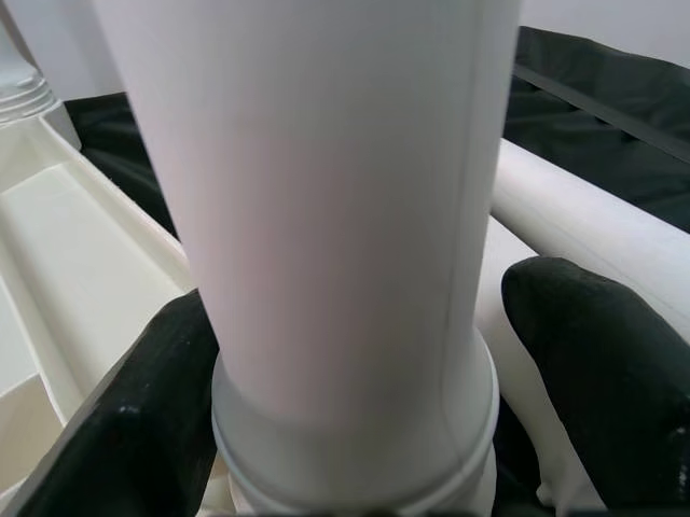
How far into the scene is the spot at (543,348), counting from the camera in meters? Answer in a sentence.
The picture puts the spot at (543,348) at a depth of 0.078 metres.
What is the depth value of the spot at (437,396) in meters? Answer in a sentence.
The spot at (437,396) has a depth from the camera of 0.061 metres.
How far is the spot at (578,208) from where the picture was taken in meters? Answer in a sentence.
Looking through the camera, the spot at (578,208) is about 0.160 metres away.
